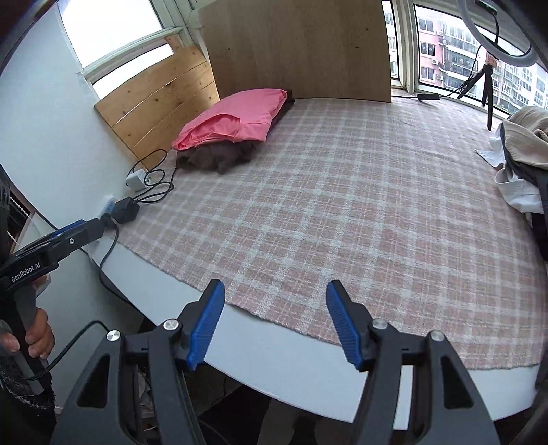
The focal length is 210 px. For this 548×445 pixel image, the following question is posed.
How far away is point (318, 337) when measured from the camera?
208 mm

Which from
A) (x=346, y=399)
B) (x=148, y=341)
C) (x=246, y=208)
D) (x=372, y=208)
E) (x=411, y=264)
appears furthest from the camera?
(x=246, y=208)

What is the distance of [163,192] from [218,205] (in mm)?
182

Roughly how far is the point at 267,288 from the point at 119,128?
55.0 cm

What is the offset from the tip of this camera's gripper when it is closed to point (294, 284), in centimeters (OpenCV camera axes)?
(2.3, 3.4, 12.2)

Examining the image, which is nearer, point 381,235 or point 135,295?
point 381,235

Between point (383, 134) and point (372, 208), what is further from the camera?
point (383, 134)

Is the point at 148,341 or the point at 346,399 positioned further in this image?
the point at 346,399

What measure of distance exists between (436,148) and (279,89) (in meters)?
0.44

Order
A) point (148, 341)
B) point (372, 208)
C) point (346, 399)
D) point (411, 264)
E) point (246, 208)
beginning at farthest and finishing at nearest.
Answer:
point (246, 208) → point (372, 208) → point (411, 264) → point (346, 399) → point (148, 341)

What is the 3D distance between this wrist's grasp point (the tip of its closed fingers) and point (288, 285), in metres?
0.13

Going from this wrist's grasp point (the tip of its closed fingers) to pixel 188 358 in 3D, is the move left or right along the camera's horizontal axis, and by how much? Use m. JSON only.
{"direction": "left", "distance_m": 0.032}

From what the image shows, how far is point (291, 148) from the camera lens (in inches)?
15.76

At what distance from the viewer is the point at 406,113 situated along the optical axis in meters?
0.40

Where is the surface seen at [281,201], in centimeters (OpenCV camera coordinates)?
(1.0, -4.1, 33.0)

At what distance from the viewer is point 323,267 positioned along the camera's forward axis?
25.3 cm

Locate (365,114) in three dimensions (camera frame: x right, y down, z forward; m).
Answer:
(0.218, -0.267, 0.417)

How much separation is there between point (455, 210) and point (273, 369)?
1.116 feet

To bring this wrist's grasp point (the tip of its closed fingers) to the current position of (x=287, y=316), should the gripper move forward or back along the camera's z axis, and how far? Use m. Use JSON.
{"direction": "forward", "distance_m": 0.102}

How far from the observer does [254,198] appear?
348 millimetres

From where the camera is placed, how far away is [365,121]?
400 millimetres

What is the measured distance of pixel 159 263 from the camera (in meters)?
0.33

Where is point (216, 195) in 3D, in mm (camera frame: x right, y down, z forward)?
(-108, -58, 378)

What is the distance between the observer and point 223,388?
749 mm

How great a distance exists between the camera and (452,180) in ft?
0.87

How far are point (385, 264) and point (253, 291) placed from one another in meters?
0.17

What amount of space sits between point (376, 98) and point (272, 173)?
358 mm
